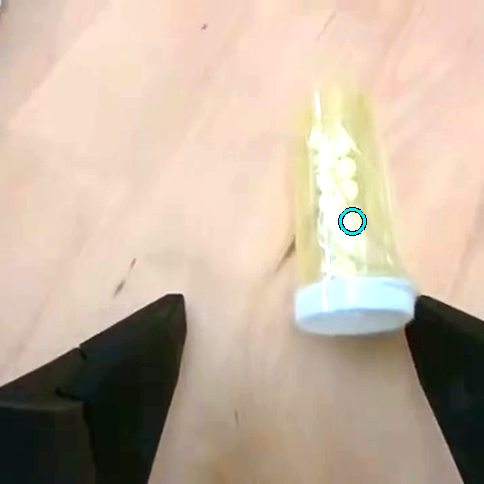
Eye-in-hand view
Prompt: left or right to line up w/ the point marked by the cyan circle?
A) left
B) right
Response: B)

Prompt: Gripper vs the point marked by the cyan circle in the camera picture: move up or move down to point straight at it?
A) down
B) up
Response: B)

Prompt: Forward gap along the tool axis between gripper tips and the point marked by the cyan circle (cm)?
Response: 0.9cm.

